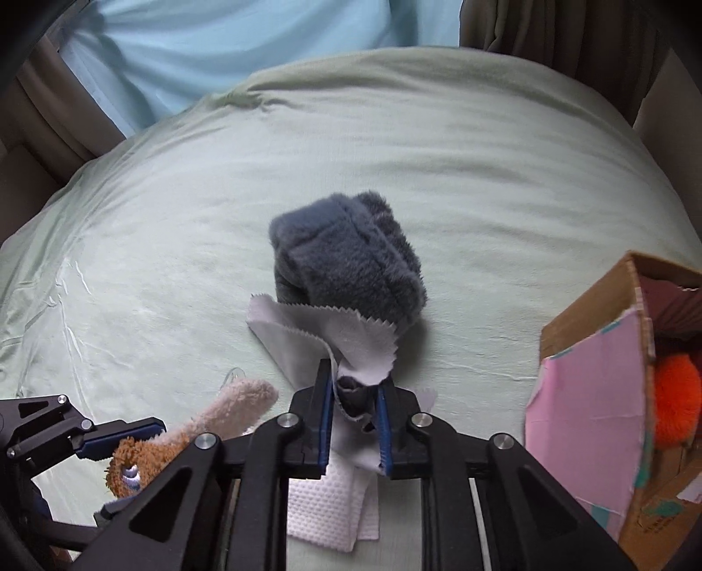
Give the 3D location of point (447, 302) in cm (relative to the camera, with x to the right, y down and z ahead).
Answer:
(5.9, 0.2, 15.8)

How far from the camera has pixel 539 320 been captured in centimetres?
14.3

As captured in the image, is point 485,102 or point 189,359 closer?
point 189,359

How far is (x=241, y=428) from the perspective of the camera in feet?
0.427

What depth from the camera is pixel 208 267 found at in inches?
7.92

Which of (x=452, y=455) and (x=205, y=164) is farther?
(x=205, y=164)

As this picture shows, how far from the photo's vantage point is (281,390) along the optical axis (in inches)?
6.03

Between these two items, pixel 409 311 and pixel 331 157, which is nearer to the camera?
pixel 409 311

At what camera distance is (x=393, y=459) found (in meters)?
0.067

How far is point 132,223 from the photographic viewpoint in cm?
25.7

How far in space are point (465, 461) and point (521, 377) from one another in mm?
96

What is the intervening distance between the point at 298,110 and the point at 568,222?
13.13 inches

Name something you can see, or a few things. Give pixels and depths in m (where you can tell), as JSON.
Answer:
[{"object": "bed", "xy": [176, 219], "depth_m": 0.236}, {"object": "cardboard box", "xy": [613, 395]}, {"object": "pale green bedsheet", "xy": [438, 145], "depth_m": 0.218}, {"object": "light blue curtain", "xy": [245, 39]}, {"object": "grey cleaning cloth", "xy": [325, 334], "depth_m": 0.126}]

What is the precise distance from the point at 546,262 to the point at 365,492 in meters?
0.190

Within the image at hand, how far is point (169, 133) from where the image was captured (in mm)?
358

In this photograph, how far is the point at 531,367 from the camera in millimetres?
133

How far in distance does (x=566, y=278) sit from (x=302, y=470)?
20.0cm

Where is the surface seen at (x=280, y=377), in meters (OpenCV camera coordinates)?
(-0.043, 0.047, 0.156)
